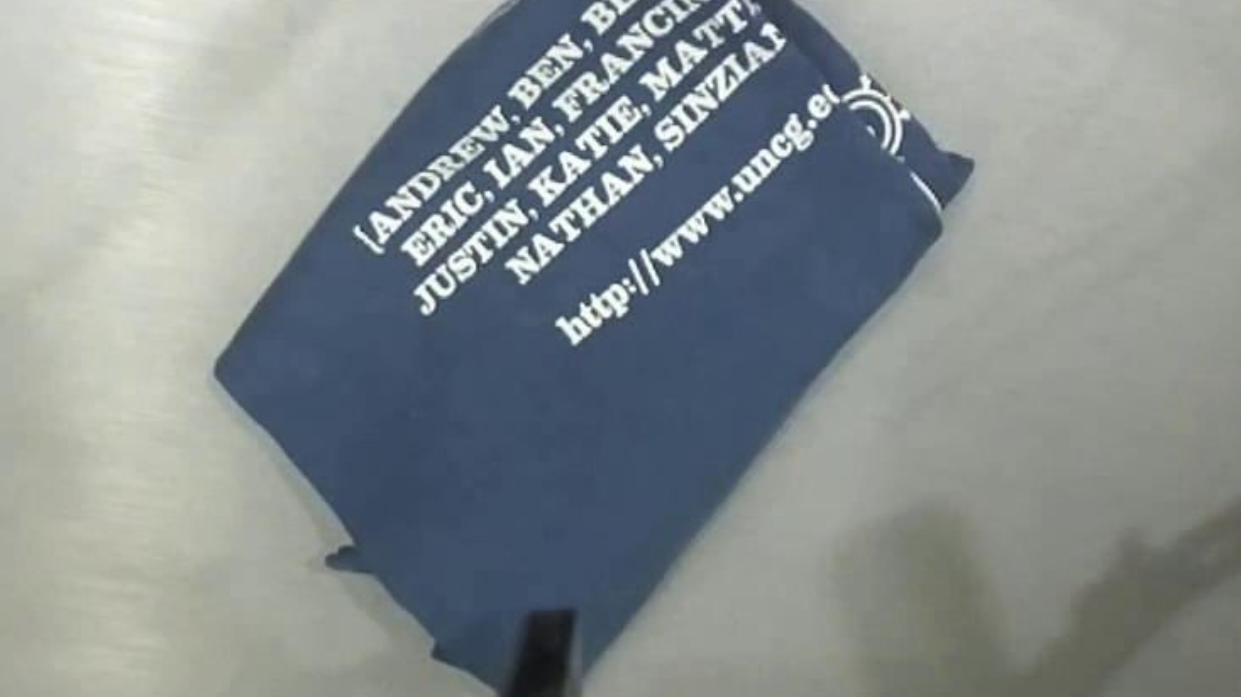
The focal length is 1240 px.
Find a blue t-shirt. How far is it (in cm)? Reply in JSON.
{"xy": [546, 439], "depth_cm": 47.3}
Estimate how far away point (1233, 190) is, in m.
0.49
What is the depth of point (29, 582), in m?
0.51
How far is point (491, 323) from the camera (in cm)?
45.1
